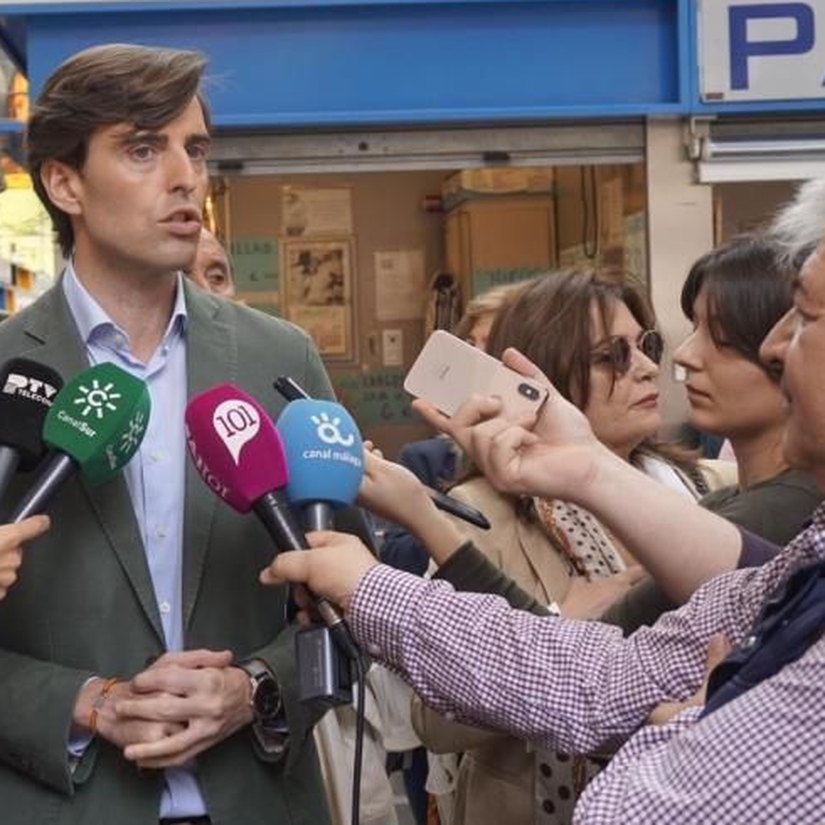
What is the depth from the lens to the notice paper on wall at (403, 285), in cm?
708.2
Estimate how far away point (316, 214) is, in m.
6.875
